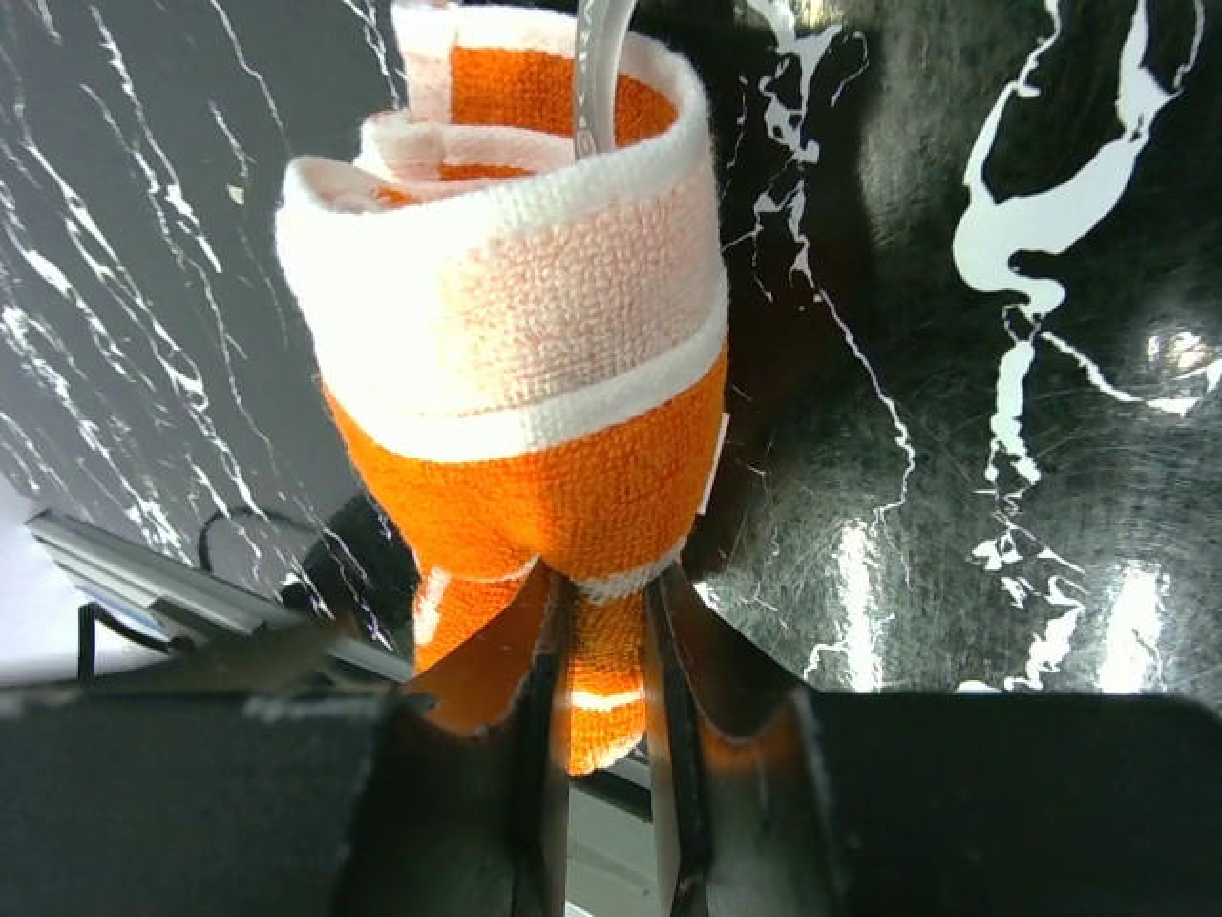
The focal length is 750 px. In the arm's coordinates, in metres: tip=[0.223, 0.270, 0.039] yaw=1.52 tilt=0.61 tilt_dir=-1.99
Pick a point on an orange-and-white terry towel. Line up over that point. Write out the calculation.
Orange-and-white terry towel: at (510, 300)
Spot straight below the gripper: (685, 481)
Error right in the image ≈ 0.003 m
Error up in the image ≈ 0.068 m
Image right, in the arm's axes = (cos(yaw), sin(yaw)) = (cos(1.52), sin(1.52)) = (0.051, 0.999)
Image up, in the arm's axes = (-sin(yaw), cos(yaw)) = (-0.999, 0.051)
Move = error right * image right + error up * image up = 0.003 * (0.051, 0.999) + 0.068 * (-0.999, 0.051) = (-0.068, 0.006) m
Goal = tip + move = (0.223, 0.270) + (-0.068, 0.006) = (0.155, 0.276) m
Distance to move = sqrt((-0.068)^2 + 0.006^2) = 0.068 m
Lined up before the move (within 0.02 m)? 0.068 >= 0.02, so no
